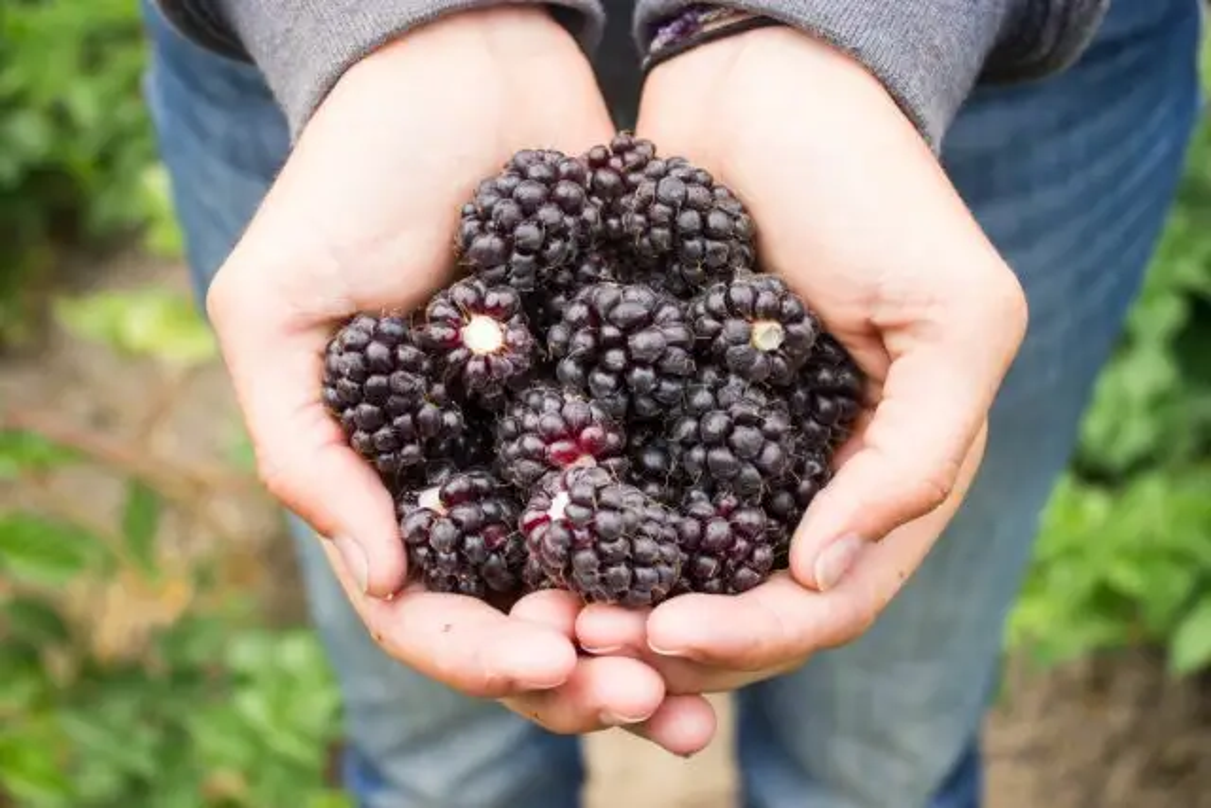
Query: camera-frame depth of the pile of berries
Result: 17.1 inches
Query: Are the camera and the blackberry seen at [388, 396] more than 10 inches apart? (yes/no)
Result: yes
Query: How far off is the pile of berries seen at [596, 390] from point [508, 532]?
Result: 1.3 inches
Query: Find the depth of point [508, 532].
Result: 16.8 inches
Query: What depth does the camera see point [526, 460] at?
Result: 16.7 inches
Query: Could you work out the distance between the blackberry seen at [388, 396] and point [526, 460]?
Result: 1.1 inches
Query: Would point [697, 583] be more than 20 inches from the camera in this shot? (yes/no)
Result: no
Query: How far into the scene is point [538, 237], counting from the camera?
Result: 17.2 inches
